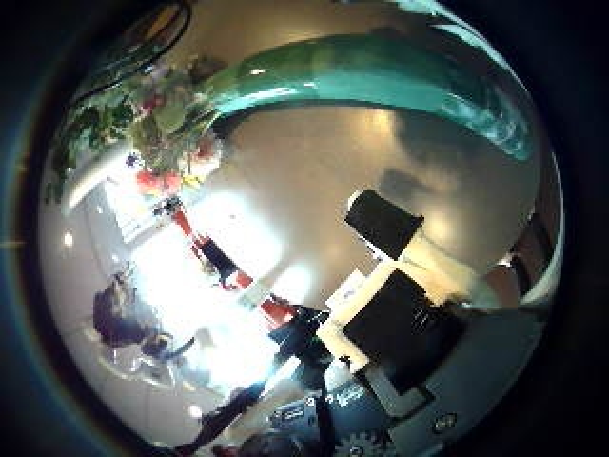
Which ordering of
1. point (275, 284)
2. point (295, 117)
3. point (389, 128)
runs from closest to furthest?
1. point (389, 128)
2. point (295, 117)
3. point (275, 284)

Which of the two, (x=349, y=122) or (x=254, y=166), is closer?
(x=349, y=122)

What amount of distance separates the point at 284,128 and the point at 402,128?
99 mm

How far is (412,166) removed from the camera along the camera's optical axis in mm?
79

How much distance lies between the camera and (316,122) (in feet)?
0.328

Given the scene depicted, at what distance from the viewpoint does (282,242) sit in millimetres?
226

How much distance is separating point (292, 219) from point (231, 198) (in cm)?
14.1

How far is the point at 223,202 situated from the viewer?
276mm

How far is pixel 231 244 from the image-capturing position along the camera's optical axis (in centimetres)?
40.0

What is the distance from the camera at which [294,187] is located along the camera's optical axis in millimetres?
151

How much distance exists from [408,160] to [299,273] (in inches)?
8.99

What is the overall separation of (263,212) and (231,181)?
3.11 inches

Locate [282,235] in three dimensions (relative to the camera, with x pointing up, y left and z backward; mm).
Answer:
(-15, 27, -214)

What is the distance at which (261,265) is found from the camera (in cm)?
34.0

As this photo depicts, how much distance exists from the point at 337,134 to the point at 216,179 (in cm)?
24.3

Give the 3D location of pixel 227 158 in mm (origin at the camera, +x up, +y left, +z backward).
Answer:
(99, 110, -190)

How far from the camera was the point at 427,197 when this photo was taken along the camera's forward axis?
82 mm

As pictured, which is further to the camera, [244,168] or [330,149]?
[244,168]

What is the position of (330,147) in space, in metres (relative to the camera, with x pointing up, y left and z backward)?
(0.063, -0.024, -0.106)

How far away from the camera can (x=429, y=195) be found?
80 millimetres

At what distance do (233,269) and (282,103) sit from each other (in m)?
1.238

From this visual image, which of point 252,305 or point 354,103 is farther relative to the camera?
point 252,305

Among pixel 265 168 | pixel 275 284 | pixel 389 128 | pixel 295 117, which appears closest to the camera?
pixel 389 128
